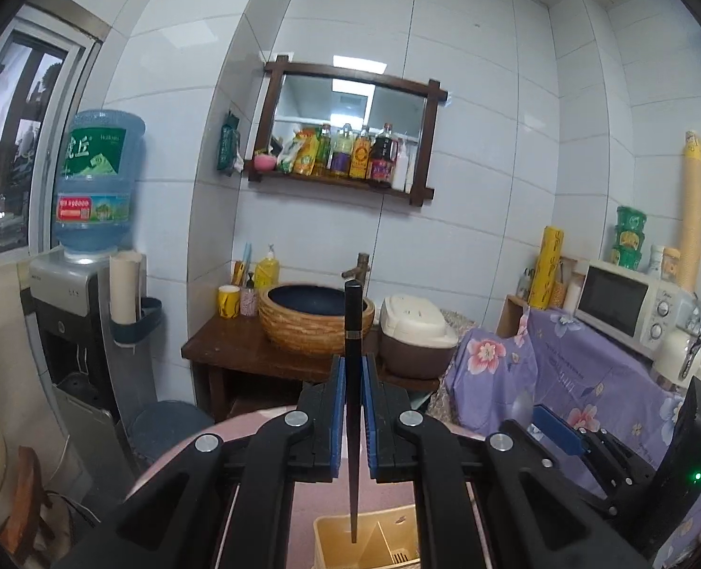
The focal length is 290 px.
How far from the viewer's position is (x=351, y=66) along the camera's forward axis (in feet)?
3.252

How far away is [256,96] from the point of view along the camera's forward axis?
0.981m

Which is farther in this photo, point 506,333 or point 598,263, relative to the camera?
point 506,333

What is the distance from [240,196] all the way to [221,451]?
119.5 centimetres

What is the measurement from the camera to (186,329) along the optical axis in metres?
0.804

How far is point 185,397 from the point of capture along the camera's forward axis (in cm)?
86.1

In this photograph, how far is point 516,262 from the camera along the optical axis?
1.245 m

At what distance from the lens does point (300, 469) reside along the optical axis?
61 mm

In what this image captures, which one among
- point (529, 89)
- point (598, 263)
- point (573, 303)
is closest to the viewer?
point (598, 263)

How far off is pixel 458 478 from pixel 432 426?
0.066ft

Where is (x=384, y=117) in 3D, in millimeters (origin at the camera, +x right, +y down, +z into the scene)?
(142, -702, 1068)

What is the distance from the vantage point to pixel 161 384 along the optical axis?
2.776ft

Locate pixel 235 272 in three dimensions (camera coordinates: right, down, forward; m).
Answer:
(-0.466, -0.048, 1.112)

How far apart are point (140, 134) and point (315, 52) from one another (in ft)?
2.724

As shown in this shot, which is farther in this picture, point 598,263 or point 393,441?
point 598,263

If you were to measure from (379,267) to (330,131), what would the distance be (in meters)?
0.594

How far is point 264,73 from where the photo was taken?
0.968 metres
